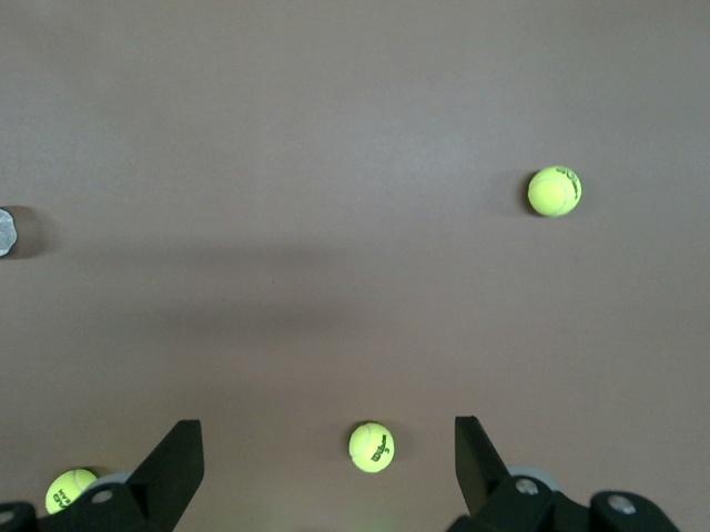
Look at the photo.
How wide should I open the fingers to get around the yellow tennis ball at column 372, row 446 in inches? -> 2.5 inches
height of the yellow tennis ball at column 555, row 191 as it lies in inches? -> 2.3 inches
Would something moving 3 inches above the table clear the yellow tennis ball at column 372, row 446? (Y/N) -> Y
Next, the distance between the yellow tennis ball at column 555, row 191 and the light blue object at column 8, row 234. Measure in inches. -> 29.8 inches
